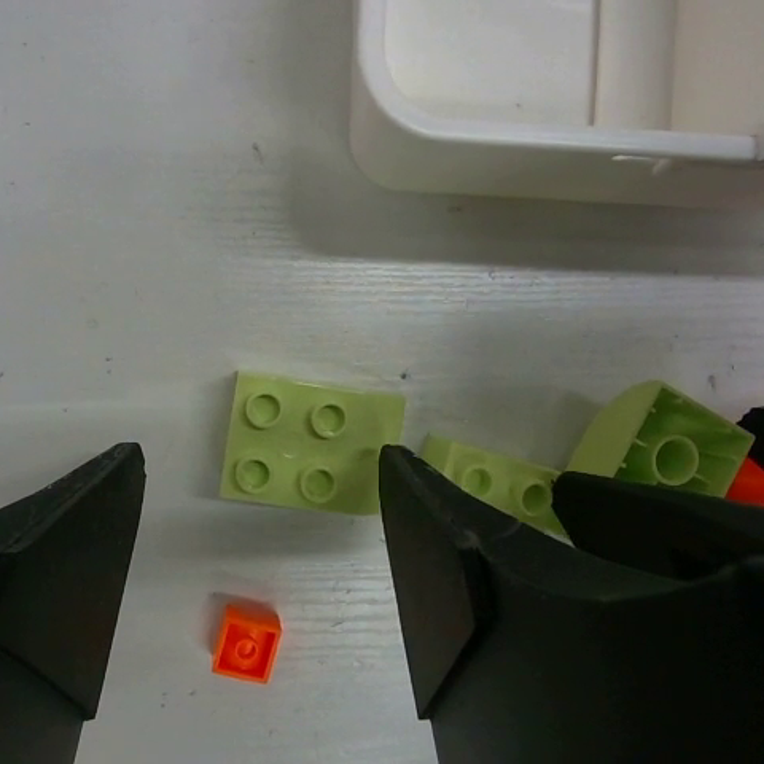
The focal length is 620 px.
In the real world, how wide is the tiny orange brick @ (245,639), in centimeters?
1.6 cm
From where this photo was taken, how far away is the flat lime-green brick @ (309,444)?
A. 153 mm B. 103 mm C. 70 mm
A. 153 mm
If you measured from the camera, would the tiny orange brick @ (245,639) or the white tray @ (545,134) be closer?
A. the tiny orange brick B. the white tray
B. the white tray
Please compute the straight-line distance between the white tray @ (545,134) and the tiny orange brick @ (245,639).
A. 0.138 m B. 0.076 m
A. 0.138 m
